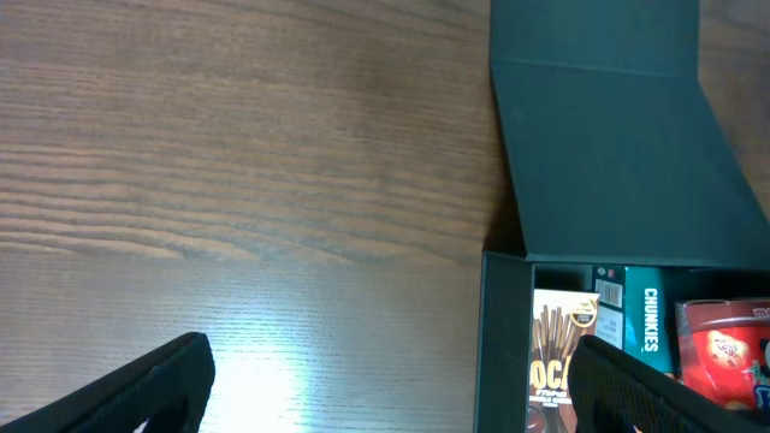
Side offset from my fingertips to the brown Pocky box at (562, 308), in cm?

right 13.8

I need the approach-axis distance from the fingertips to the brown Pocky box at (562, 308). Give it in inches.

6.8

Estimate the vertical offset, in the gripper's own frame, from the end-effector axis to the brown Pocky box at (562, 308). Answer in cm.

down 12.8

